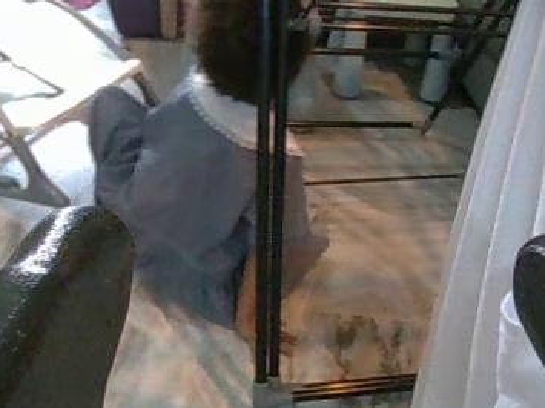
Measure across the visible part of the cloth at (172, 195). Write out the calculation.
Actual span ≈ 36.5 cm
Opposite edges: (172, 95), (172, 304)
Span in the image = 304 − 95 = 209 px
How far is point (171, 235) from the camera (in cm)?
101.5
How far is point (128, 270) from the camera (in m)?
0.102
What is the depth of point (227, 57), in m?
0.812
